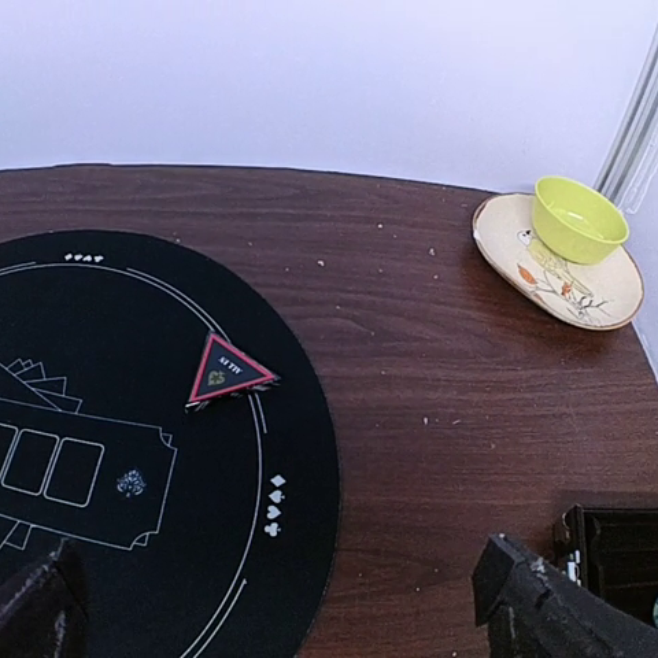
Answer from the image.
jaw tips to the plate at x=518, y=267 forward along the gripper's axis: 33.6 cm
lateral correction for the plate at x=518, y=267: Right
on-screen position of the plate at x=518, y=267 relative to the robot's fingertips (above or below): Above
